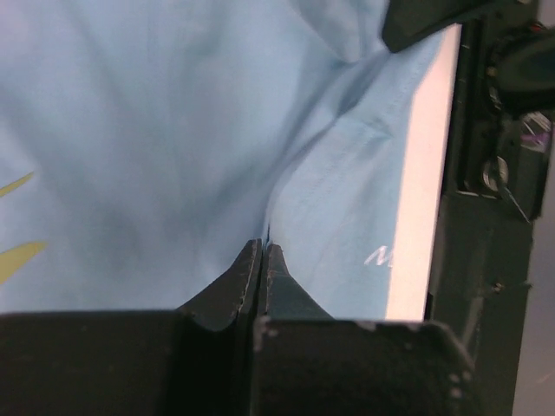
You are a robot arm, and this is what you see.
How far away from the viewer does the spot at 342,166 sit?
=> Its depth is about 22.0 centimetres.
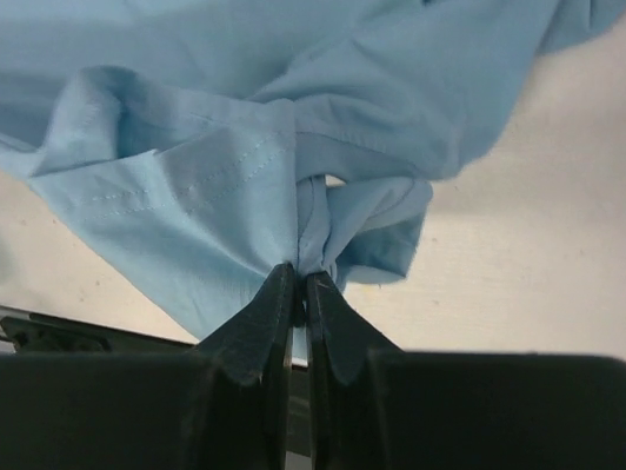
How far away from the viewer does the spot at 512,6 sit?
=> Its depth is about 21.3 centimetres.
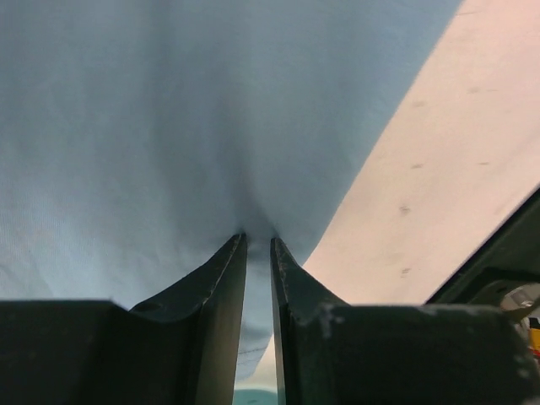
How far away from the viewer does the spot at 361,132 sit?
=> Its depth is about 12.4 centimetres.
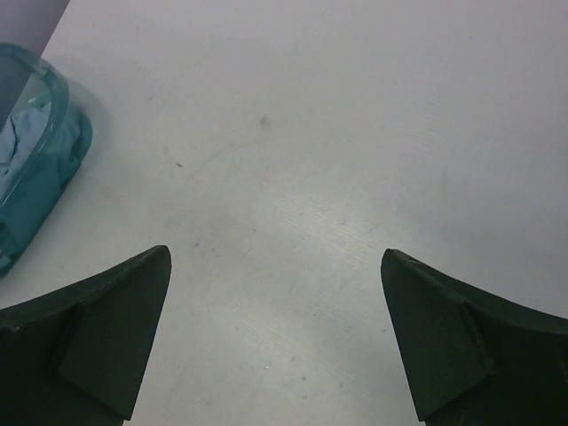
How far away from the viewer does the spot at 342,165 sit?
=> Its depth is about 38.1 centimetres.
